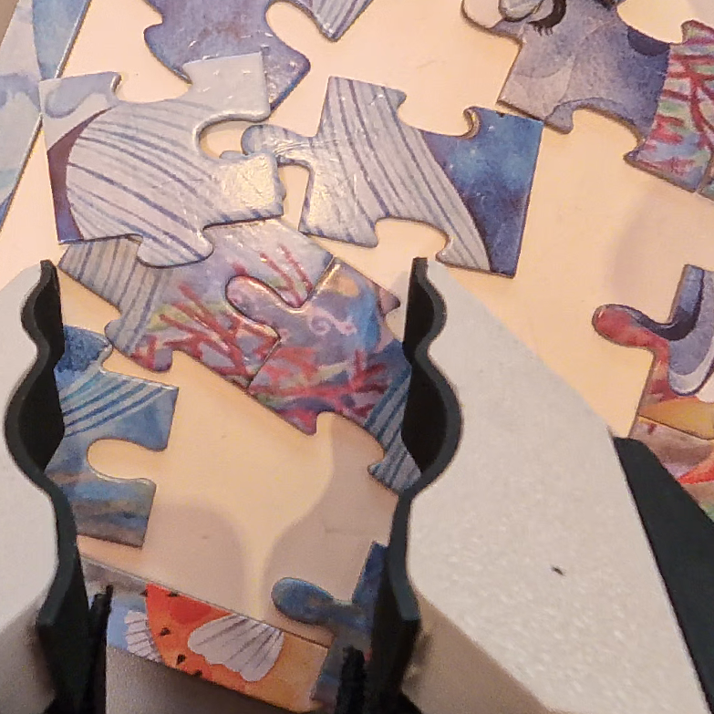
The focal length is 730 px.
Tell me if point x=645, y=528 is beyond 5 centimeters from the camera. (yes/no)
yes
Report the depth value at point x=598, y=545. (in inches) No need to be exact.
~3 inches
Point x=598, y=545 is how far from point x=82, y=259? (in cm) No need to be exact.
~11 centimeters
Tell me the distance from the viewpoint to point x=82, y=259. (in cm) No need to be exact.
~15 centimeters
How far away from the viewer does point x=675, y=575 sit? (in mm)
~81 millimeters
